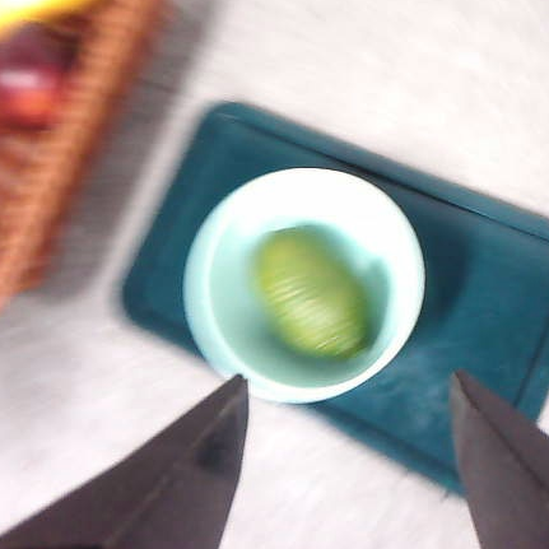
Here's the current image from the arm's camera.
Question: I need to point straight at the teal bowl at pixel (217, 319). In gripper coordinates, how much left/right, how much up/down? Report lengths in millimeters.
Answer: Move the gripper 70mm left and 72mm down.

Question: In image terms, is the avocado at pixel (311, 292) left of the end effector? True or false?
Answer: True.

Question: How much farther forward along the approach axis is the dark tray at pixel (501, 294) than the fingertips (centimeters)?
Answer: Around 19.4cm forward.

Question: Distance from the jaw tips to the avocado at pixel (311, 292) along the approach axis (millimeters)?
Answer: The avocado at pixel (311, 292): 167mm.

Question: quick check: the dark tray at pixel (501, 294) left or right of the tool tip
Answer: Right, as far as I can tell.

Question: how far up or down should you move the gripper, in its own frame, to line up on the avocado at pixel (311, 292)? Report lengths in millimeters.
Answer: It's 54mm down.

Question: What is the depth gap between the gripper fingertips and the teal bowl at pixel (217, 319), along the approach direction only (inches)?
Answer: Something like 6.8in.

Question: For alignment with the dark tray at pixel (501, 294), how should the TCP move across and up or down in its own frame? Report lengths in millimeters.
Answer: Shift 88mm right and 69mm down.

